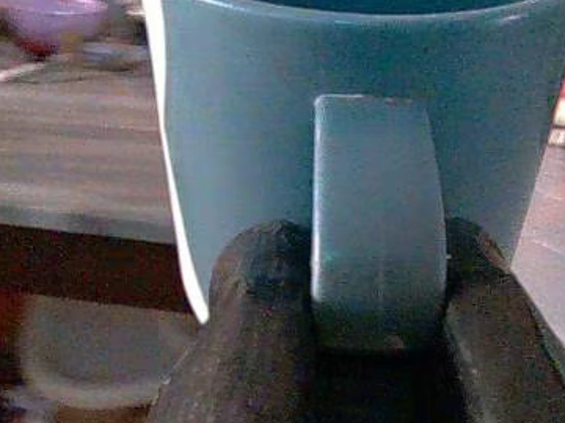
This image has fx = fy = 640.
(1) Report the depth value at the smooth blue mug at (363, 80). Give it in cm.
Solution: 8
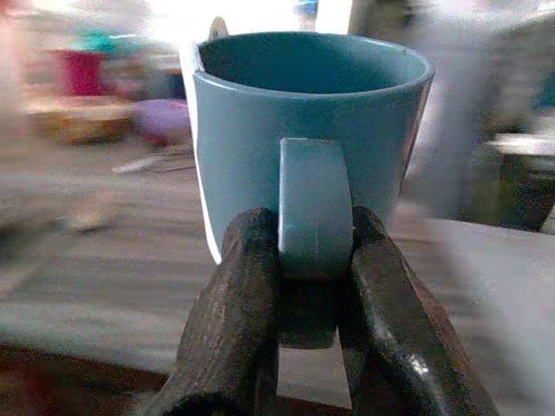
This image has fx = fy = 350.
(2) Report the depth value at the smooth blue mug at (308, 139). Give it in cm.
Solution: 8
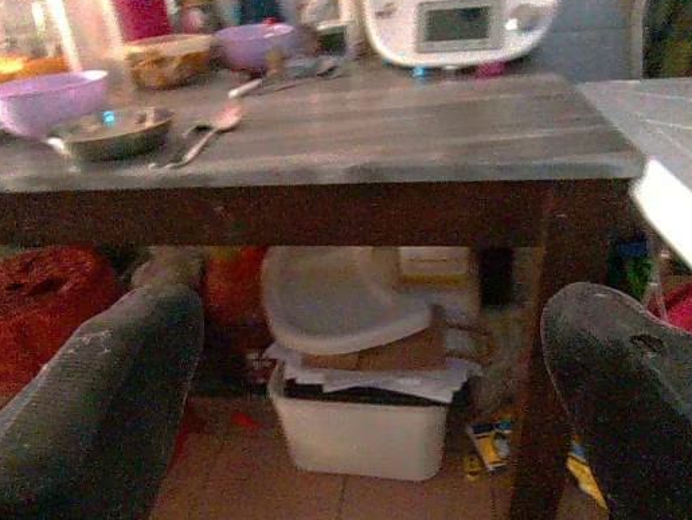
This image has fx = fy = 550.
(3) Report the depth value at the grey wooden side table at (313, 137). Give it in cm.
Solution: 55
